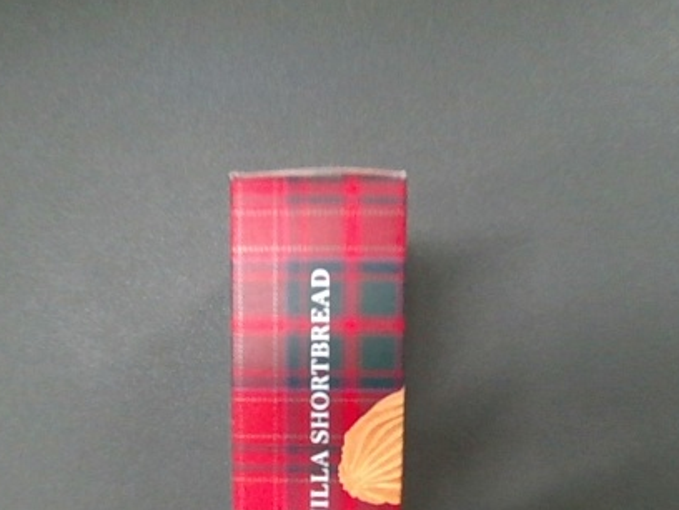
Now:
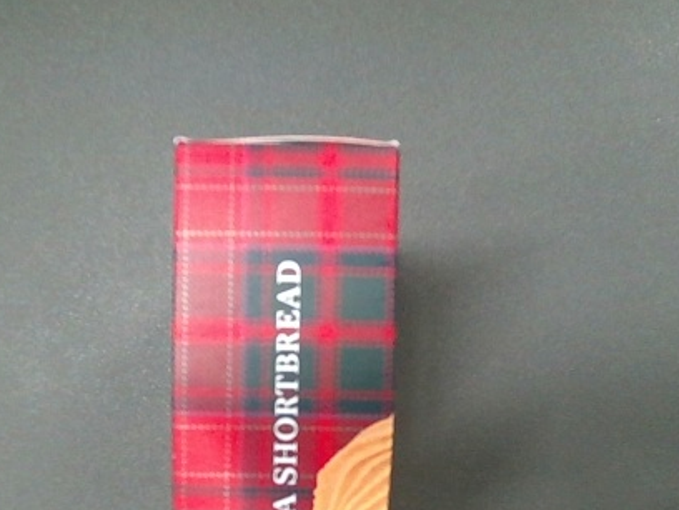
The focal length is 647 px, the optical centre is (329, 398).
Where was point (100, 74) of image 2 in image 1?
[145, 83]
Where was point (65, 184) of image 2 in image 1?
[115, 182]
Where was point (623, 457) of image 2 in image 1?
[605, 420]
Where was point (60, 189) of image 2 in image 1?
[111, 187]
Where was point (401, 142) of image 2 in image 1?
[414, 144]
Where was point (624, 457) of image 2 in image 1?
[607, 420]
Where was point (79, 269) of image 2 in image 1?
[129, 258]
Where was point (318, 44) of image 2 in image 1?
[340, 55]
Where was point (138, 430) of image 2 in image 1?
[184, 400]
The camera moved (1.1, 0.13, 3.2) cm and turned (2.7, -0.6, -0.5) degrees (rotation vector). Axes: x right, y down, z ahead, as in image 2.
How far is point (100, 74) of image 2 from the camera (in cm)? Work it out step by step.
In image 1: (145, 83)
Lens distortion: small
Without the rotation = (145, 83) rotated by (-2.7, 0.6, 0.5) degrees = (159, 119)
Parallax in x = 159 - 100 = 59 px
Pixels from centre = 159 - 329 = -170 px
Depth = (focal length * move right - pixels from centre * move ahead) / parallax = (647 * 1.1 - (-170) * 3.2) / 59 = (711.7 - (-544)) / 59 = 1255.7 / 59 = 21.3 cm
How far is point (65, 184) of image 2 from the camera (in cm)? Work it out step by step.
In image 1: (115, 182)
Lens distortion: small
Without the rotation = (115, 182) rotated by (-2.7, 0.6, 0.5) degrees = (127, 214)
Parallax in x = 127 - 65 = 62 px
Pixels from centre = 127 - 329 = -202 px
Depth = (focal length * move right - pixels from centre * move ahead) / parallax = (647 * 1.1 - (-202) * 3.2) / 62 = (711.7 - (-646.4)) / 62 = 1358.1 / 62 = 21.9 cm
